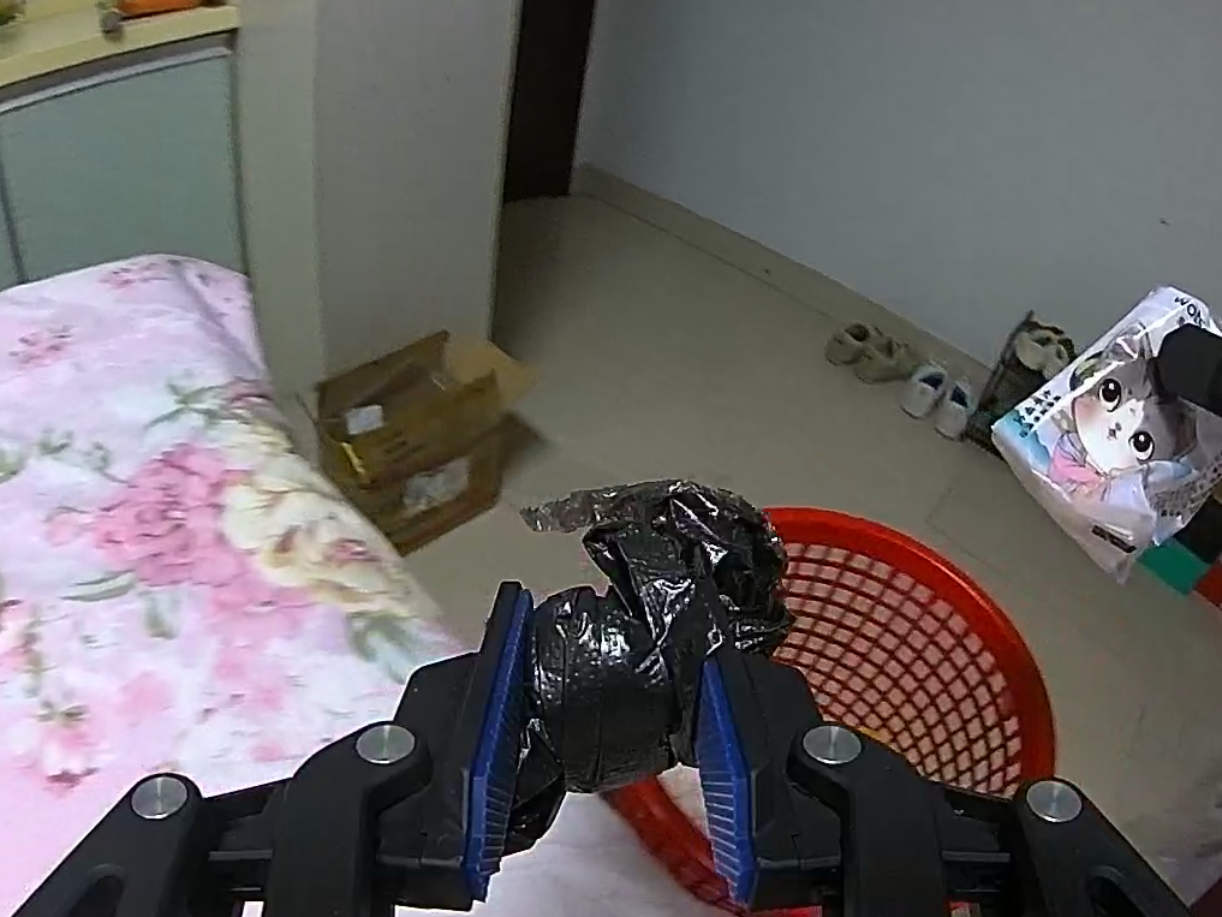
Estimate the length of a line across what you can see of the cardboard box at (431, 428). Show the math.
True span ≈ 29.4 cm
Endpoints: (390, 354), (477, 512)
Apparent span = sqrt((477 - 390)^2 + (512 - 354)^2) = 180 px
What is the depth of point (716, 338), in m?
1.817
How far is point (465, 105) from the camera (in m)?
0.969
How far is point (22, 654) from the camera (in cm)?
20.4
